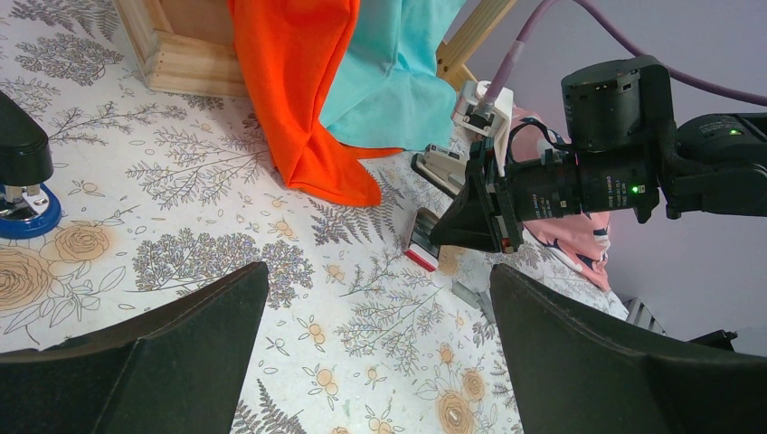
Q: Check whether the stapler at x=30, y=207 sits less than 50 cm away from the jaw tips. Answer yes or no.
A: yes
